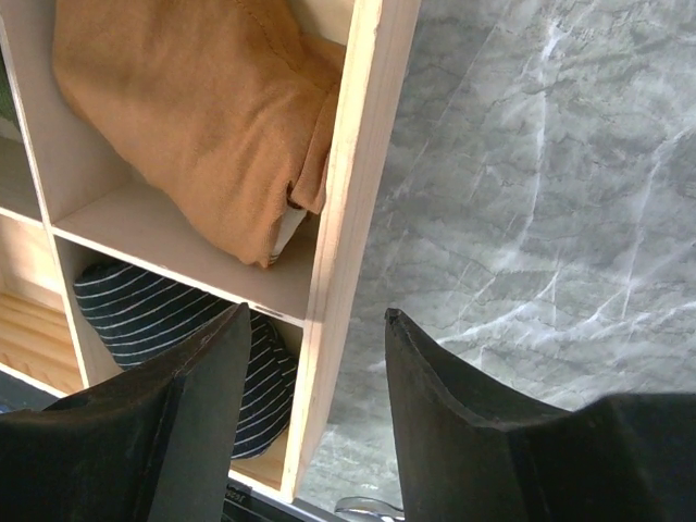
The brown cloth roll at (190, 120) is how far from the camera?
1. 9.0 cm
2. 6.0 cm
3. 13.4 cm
3
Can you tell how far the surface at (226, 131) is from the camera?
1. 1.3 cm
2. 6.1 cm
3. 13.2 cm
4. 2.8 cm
3
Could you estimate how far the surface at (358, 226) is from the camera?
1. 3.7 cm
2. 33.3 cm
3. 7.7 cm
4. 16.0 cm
4
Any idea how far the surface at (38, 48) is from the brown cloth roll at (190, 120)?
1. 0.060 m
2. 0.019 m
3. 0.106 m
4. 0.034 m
1
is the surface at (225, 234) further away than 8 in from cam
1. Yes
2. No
2
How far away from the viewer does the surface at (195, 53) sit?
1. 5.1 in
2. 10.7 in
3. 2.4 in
1
